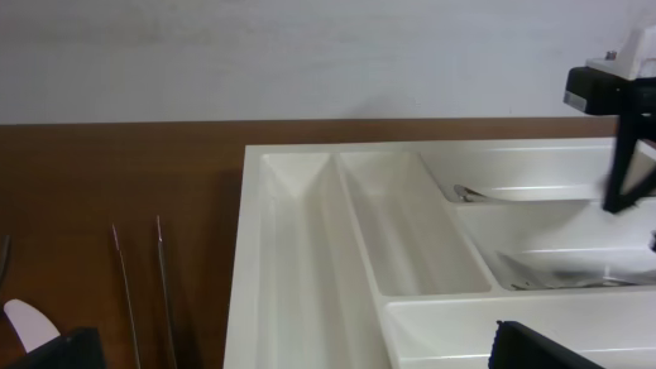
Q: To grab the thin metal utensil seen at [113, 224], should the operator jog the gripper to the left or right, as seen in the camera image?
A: left
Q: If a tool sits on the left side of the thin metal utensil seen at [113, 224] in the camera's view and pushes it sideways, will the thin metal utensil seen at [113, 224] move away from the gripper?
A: no
